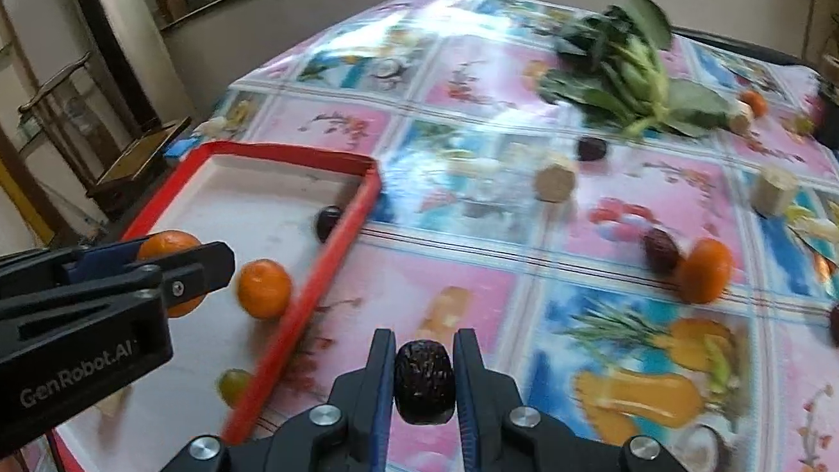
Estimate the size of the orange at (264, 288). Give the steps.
True size ≈ 3.4 cm
Edge pixels: (264, 258), (264, 319)
Size in pixels = 319 − 258 = 61 px
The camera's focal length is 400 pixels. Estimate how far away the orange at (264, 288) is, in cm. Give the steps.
Depth = focal length × true size / size in pixels = 400 × 3.4 / 61 = 22.3 cm
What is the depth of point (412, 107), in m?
0.340
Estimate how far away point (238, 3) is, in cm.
126.6
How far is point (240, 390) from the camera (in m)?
0.175
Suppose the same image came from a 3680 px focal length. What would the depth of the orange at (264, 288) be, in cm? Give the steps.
Depth = focal length × true size / size in pixels = 3680 × 3.4 / 61 = 205.1 cm
